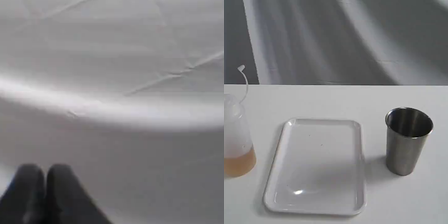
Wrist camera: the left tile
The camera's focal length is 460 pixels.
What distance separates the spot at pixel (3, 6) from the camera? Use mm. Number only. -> 1296
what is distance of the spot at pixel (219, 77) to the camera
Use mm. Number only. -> 1326
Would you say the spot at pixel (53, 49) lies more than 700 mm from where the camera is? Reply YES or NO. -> YES
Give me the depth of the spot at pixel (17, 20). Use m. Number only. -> 1.302
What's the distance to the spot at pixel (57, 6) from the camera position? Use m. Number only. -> 1.300
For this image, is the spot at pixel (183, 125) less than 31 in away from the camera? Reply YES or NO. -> NO
